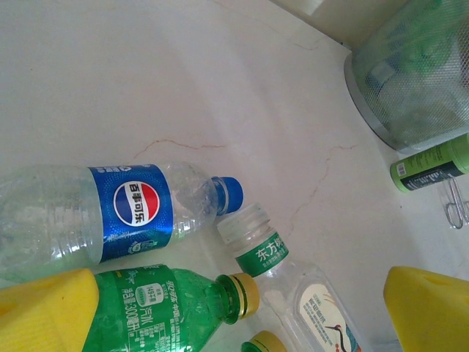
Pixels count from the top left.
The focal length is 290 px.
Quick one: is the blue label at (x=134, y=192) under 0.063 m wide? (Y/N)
Y

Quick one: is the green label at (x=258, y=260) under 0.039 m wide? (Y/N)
Y

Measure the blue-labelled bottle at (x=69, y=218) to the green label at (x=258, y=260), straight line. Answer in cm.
12.7 cm

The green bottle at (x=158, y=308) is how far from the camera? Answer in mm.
146 mm

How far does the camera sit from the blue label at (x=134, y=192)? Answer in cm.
16.5 cm

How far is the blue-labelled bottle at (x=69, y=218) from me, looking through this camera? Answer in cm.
14.3 cm

